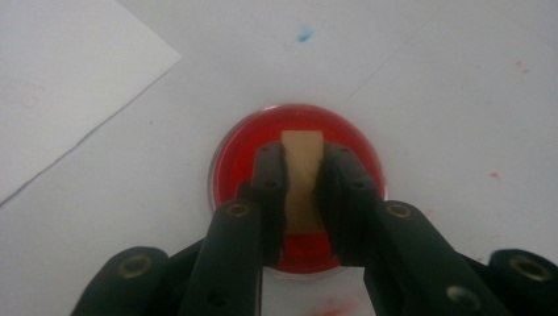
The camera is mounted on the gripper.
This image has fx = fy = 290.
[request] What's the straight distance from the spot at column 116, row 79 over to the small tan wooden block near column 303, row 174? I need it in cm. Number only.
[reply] 11.7
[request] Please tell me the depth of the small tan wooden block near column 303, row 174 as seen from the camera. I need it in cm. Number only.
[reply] 9.8
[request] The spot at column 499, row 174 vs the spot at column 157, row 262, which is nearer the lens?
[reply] spot at column 157, row 262
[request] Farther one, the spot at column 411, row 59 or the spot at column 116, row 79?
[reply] spot at column 411, row 59
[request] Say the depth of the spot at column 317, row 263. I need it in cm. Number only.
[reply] 11.4
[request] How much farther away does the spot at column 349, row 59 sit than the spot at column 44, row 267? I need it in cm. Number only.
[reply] 5.1
